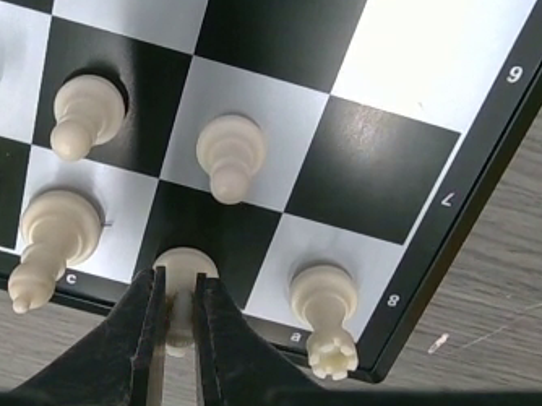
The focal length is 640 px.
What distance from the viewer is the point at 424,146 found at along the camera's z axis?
0.496ft

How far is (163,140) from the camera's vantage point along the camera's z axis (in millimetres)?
147

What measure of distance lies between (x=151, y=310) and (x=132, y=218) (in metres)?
0.044

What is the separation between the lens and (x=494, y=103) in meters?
0.147

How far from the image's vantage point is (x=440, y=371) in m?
0.207

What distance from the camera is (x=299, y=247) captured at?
16.3 centimetres

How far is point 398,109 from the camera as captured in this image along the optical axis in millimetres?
146

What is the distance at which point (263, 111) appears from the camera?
0.475 feet

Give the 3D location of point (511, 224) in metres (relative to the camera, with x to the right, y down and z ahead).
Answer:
(0.065, 0.006, 0.182)

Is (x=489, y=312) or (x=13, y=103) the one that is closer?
(x=13, y=103)

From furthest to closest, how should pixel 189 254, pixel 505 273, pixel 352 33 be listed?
pixel 505 273 → pixel 189 254 → pixel 352 33

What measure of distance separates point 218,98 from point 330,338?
0.195 feet

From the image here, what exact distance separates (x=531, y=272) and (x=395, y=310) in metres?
0.044

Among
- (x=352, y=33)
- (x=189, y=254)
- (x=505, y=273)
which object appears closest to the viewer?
(x=352, y=33)

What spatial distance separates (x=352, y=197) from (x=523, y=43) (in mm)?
49

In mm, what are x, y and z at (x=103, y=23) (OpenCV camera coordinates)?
(-36, -38, 133)

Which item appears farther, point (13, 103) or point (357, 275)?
point (357, 275)

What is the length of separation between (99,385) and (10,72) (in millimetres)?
85

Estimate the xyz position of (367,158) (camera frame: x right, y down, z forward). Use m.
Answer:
(0.022, -0.010, 0.152)

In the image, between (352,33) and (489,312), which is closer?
(352,33)

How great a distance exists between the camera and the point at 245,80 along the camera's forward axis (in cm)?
14.1

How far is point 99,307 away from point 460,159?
3.91 inches

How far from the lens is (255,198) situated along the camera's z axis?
156 millimetres
